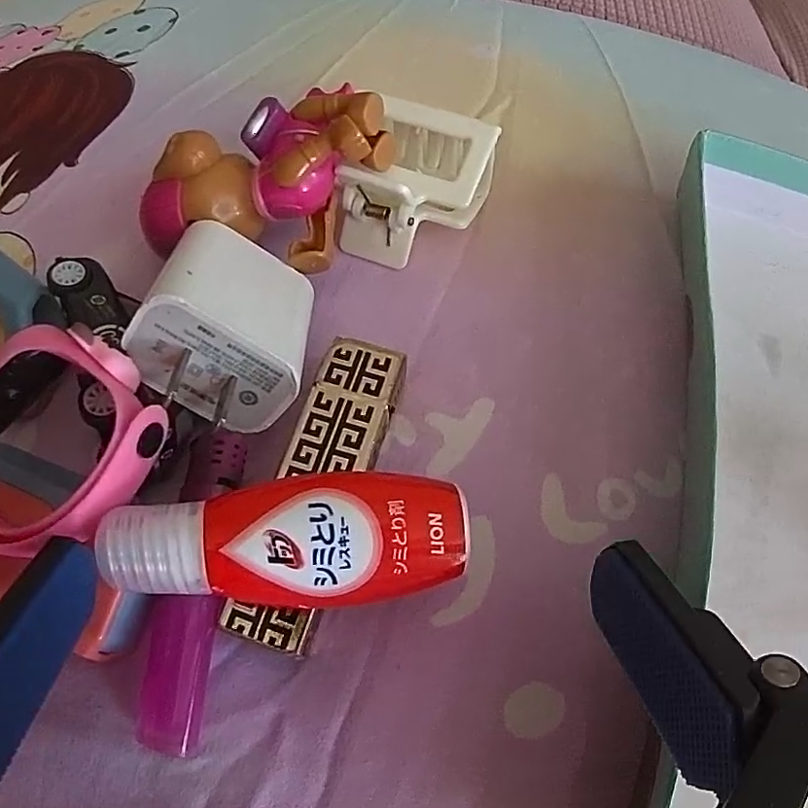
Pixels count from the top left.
[request] To close the gap between the translucent pink tube and the red bottle seen at (298, 545) by moving only the red bottle seen at (298, 545), which way should the arm slide it in the image, right or left?
[reply] left
[request] Suppose a camera move to centre the pink watch is too large. Which side of centre will the pink watch end up on, left or right?
[reply] right
[request] Suppose the image is rotated so its right edge becomes the top edge. Would the white charger be below or above the pink watch?
[reply] above
[request] If a lamp at the camera lit two equally pale objects, which would get less light, the pink watch or the red bottle seen at (298, 545)?
[reply] the pink watch
[request] If the arm drove the camera straight at either of the translucent pink tube or the white hair clip at the same speed, which would leave more time to stop before impact?
[reply] the white hair clip
[request] After swapping the positions of the red bottle seen at (298, 545) and the white hair clip in an editor, which side of the white hair clip is the red bottle seen at (298, 545) on, right or left?
[reply] right
